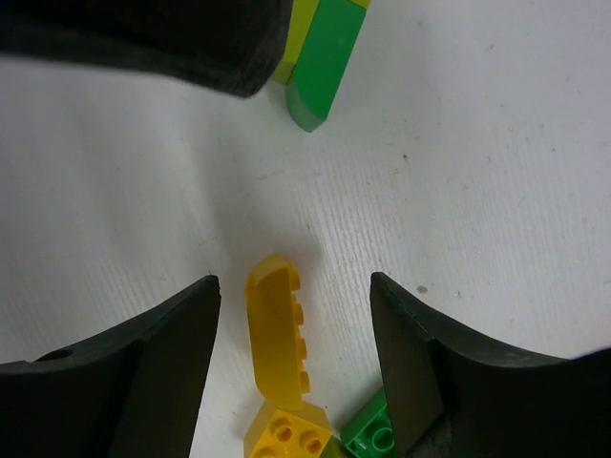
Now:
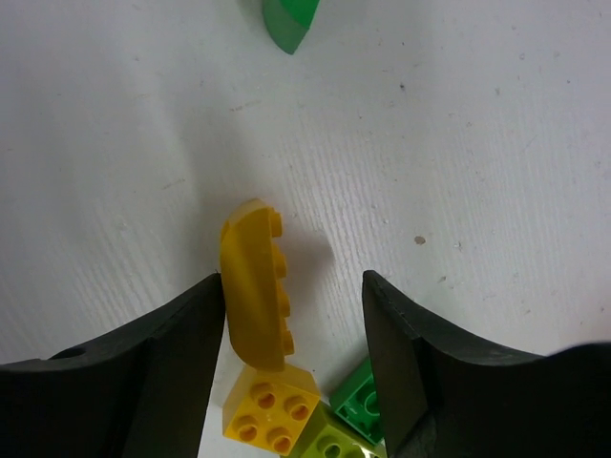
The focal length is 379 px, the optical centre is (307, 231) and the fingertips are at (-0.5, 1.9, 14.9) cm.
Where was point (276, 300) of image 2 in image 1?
[294, 342]
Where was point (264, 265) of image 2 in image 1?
[285, 312]
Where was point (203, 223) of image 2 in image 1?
[232, 275]
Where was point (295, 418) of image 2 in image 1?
[309, 451]
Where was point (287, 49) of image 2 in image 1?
[307, 128]
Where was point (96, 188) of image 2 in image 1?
[143, 245]
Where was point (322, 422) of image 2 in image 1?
[333, 455]
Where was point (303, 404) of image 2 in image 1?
[316, 438]
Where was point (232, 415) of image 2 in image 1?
[253, 447]
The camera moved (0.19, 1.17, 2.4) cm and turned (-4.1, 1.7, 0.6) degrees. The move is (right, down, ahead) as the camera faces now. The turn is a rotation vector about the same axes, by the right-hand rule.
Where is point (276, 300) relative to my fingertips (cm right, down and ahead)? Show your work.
Same point in image 1: (294, 342)
Lens distortion: small, but the parallax is too slight for a reliable depth
Estimated depth ≈ 13.3 cm
Right of the camera = (x − centre x) × depth / focal length = (276 − 307) × 13.3 / 379 = -1.1 cm
Down from the camera = (y − centre y) × depth / focal length = (300 − 231) × 13.3 / 379 = 2.4 cm
Offset = (right, down, depth) − fingertips = (-1.1, 2.4, 13.3) − (-0.5, 1.9, 14.9) = (-0.6, 0.5, -1.6) cm
Between the fingers? yes
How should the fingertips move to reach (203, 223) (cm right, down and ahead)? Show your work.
Same point in image 1: (232, 275)
Lens distortion: small
Corrected for the turn = (232, 275) rotated by (4.1, -1.7, -0.6) degrees = (221, 249)
Disparity in y = 249 − 223 = 26 px
Pixels from centre = 249 − 231 = 18 px
Depth = (focal length × move down − pixels from centre × move ahead) / disparity = (379 × 1.17 − 18 × 2.4) / 26 = (443.43 − 43.2) / 26 = 400.23 / 26 = 15.4 cm
Right of the camera = (x − centre x) × depth / focal length = (203 − 307) × 15.4 / 379 = -4.2 cm
Down from the camera = (y − centre y) × depth / focal length = (223 − 231) × 15.4 / 379 = -0.3 cm
Offset = (right, down, depth) − fingertips = (-4.2, -0.3, 15.4) − (-0.5, 1.9, 14.9) = (-3.7, -2.2, 0.5) cm
Between the fingers? no
